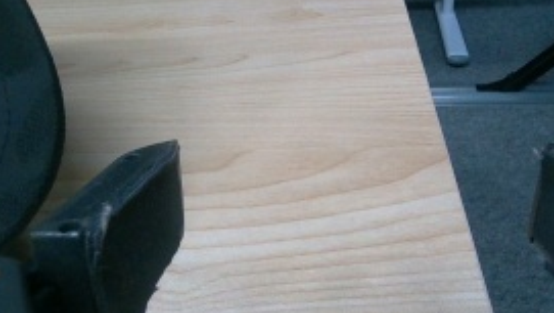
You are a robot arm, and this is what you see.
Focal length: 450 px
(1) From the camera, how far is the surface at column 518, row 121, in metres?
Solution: 1.166 metres
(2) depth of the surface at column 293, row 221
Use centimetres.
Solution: 17.4 centimetres
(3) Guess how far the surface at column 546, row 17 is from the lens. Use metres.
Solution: 1.627 metres
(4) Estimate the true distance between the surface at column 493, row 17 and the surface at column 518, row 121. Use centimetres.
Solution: 70.8 centimetres
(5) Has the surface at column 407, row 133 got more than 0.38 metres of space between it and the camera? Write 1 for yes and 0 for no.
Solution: 0
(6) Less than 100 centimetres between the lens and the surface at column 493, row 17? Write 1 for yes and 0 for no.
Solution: 0
